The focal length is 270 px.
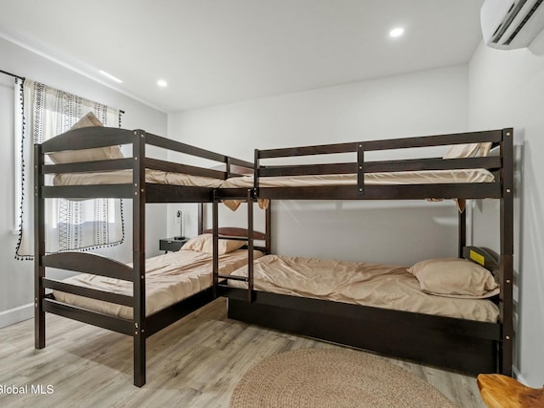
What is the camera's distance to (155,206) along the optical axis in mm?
4215

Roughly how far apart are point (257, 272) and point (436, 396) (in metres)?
1.54

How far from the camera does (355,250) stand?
3319mm

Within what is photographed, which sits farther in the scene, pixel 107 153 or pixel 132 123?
pixel 132 123

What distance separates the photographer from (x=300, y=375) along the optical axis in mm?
1879

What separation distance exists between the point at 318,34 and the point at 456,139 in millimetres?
1446

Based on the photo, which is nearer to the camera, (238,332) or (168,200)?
(168,200)

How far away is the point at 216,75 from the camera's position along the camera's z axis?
3156mm

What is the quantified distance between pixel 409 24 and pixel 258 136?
2071 mm

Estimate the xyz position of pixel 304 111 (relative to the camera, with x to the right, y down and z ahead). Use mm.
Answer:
(416, -1203, 3585)

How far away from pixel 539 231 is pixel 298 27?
2.19 m

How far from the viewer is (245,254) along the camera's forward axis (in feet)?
11.4

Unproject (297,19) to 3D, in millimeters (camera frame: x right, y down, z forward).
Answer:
(203, -1479, 2213)

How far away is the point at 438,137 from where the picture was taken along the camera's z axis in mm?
1807

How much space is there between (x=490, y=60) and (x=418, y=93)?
83 centimetres

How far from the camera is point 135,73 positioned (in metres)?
3.07

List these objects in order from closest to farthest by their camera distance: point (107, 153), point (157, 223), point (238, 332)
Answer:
point (107, 153), point (238, 332), point (157, 223)

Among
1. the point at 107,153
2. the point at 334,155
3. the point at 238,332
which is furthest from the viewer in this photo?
the point at 334,155

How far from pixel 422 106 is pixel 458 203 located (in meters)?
1.18

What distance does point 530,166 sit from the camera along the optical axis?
170cm

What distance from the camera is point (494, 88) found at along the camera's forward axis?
7.35 feet

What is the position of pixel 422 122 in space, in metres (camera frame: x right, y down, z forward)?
(1.65, -0.90, 3.10)

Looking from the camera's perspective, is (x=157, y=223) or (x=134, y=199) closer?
(x=134, y=199)
